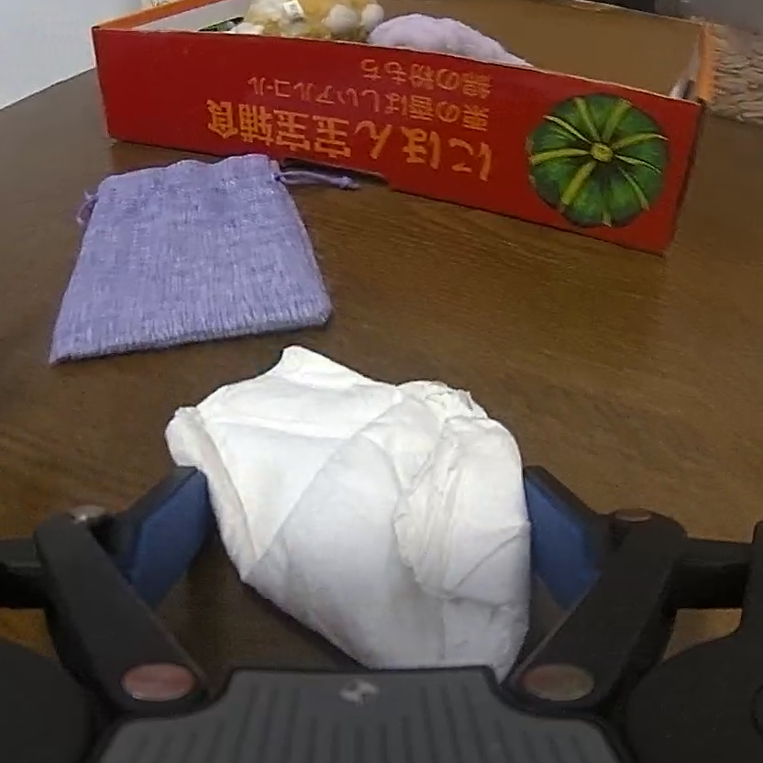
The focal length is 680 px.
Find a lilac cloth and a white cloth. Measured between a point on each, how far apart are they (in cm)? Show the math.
Lilac cloth: at (188, 253), depth: about 26.5 cm
White cloth: at (371, 506), depth: about 12.5 cm
Offset across the image: about 9.5 cm
Depth offset = 26.5 - 12.5 = 14.0 cm
Straight-line distance = sqrt(offset across the image^2 + depth offset^2) = sqrt(9.5^2 + 14.0^2) = 16.9 cm
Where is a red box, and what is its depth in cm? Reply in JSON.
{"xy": [586, 141], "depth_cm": 26.0}
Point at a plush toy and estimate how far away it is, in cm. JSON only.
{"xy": [311, 1], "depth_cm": 33.8}
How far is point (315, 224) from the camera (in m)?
0.296
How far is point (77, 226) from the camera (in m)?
0.301
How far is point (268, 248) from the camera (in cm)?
26.4
